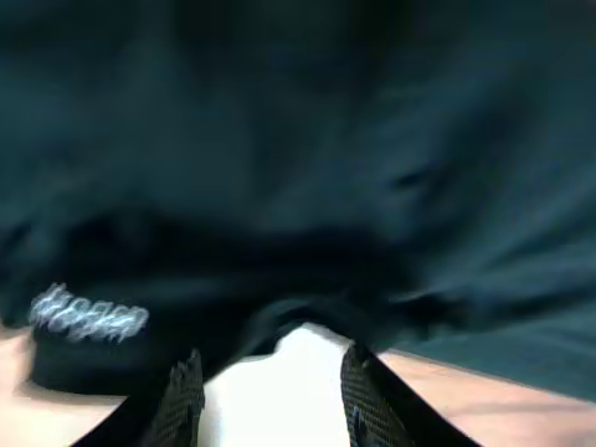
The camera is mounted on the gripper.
Measured at the fingertips, my distance to the compactly black T-shirt at column 212, row 171 is 8.1cm.
